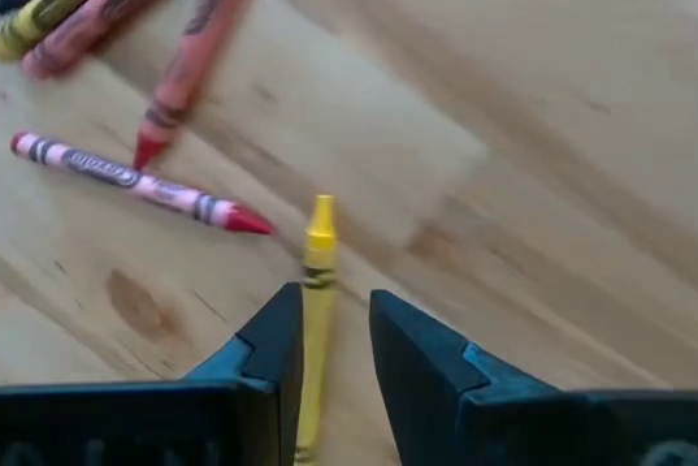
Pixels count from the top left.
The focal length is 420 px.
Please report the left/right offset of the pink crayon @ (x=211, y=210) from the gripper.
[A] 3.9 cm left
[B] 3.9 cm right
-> [A]
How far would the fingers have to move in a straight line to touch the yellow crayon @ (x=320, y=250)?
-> 1.9 cm
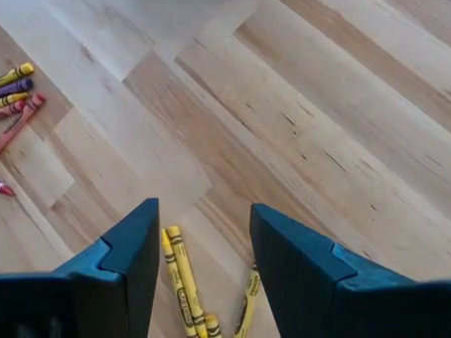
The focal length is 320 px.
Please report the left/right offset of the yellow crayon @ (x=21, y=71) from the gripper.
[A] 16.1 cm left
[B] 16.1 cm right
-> [A]
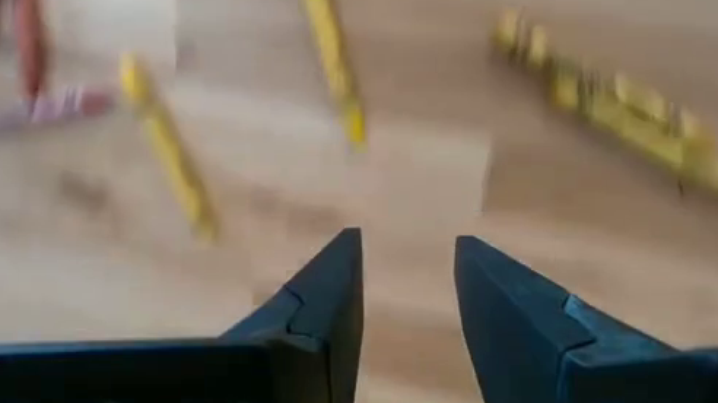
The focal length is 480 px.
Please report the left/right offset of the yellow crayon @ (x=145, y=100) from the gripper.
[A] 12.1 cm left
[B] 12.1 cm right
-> [A]
